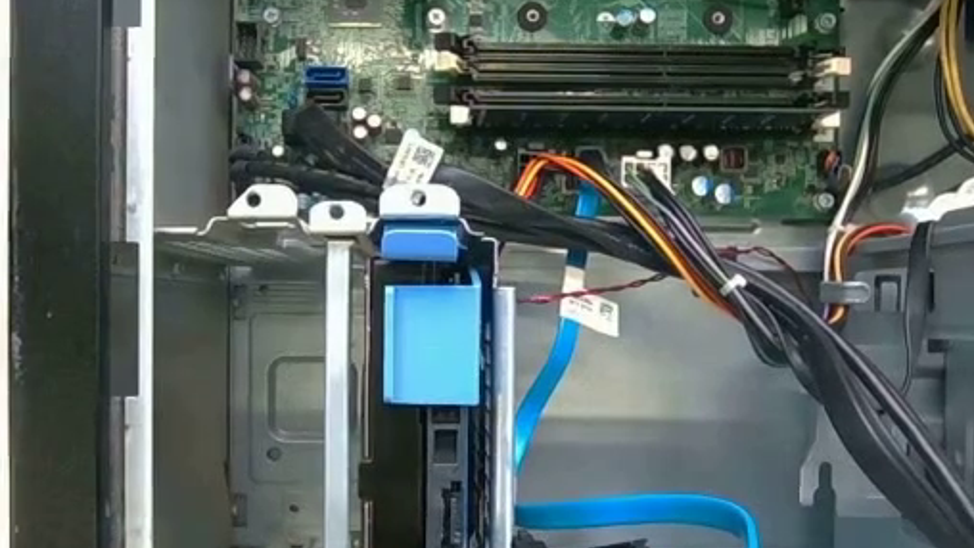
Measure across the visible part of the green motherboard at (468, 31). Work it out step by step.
True size ≈ 24.1 cm
Opposite edges: (238, 31), (838, 31)
Size in the image = 838 − 238 = 600 px
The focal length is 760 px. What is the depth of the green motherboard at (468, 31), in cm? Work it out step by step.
Depth = focal length × true size ÷ size in the image = 760 × 24.1 ÷ 600 = 30.5 cm
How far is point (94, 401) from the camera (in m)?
0.15
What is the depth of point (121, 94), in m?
0.15
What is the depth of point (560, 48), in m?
0.30
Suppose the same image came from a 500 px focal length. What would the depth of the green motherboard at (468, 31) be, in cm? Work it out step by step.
Depth = focal length × true size ÷ size in the image = 500 × 24.1 ÷ 600 = 20.1 cm
